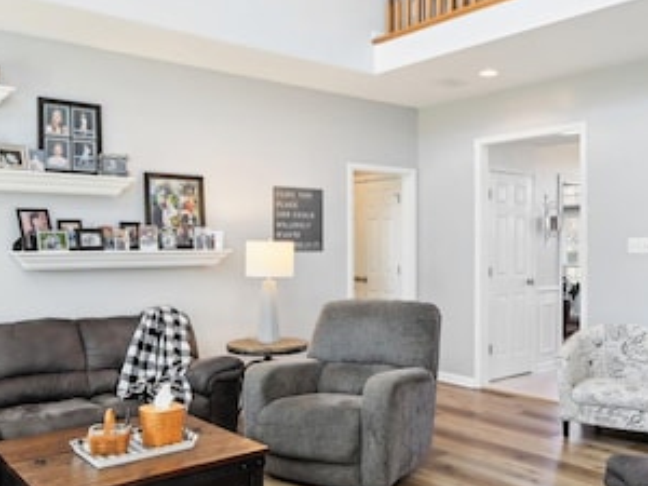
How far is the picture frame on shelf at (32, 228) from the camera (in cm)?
418.0
